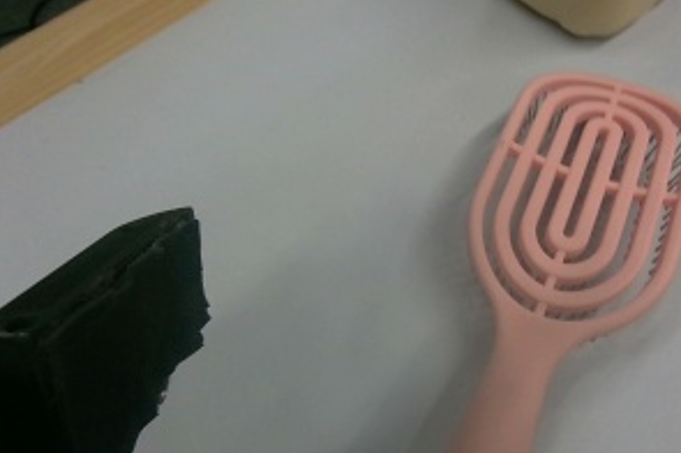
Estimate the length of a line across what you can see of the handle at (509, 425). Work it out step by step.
Real size ≈ 2.0 cm
Opposite edges: (469, 409), (531, 435)
Size in pixels = √((531 - 469)² + (435 - 409)²) = 67 px
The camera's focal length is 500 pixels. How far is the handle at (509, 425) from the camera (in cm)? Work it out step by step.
Depth = focal length × real size / size in pixels = 500 × 2.0 / 67 = 14.9 cm
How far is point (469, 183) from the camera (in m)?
0.23
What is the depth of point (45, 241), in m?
0.23
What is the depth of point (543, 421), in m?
0.18
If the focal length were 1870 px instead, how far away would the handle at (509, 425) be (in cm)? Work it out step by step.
Depth = focal length × real size / size in pixels = 1870 × 2.0 / 67 = 55.8 cm
